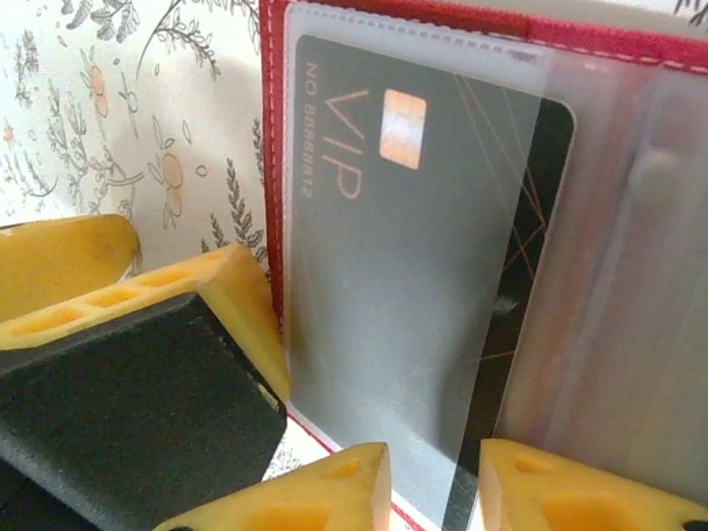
I want to point straight at the black card located at (398, 277). In my camera view, up or down?
up
What's the approach distance from the fingertips to the wallet located at (272, 140) (millimetres)? A rough figure will do.
47
up/down in my cam frame to face the wallet located at (272, 140)
up
The wallet located at (272, 140), left of the hand or right of it?
left
The black card located at (398, 277), left or right of the fingertips, and how much (millimetres)? A rough figure will do.
7 left
